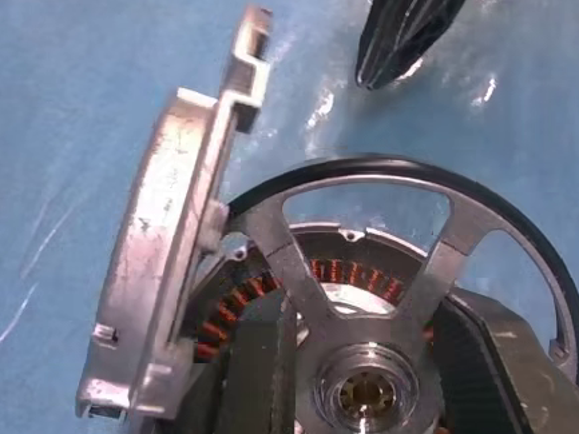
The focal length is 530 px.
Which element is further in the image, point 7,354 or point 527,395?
point 7,354

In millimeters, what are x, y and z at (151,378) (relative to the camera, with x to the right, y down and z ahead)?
(-19, 22, 70)

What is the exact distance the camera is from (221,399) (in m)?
0.07

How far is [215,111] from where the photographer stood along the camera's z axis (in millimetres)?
86

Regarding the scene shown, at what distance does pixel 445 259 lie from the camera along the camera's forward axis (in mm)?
90

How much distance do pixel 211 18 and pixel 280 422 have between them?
0.25 metres

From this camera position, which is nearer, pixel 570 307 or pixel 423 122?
pixel 570 307

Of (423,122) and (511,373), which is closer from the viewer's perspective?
(511,373)

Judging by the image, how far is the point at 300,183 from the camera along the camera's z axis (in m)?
0.09

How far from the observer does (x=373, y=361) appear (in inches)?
3.59

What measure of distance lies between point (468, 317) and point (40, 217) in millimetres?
168

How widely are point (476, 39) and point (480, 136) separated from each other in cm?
7.1

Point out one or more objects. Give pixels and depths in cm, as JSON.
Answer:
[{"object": "lid", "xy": [165, 250], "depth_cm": 7.5}, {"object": "spoked rotor", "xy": [365, 394], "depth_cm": 9.4}]

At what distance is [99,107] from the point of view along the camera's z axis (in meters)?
0.23

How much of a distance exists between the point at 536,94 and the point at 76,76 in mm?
214

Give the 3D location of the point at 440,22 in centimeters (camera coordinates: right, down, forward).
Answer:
(6.1, -7.8, 21.5)

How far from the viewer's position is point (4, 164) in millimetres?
211

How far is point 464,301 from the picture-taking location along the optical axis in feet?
0.28
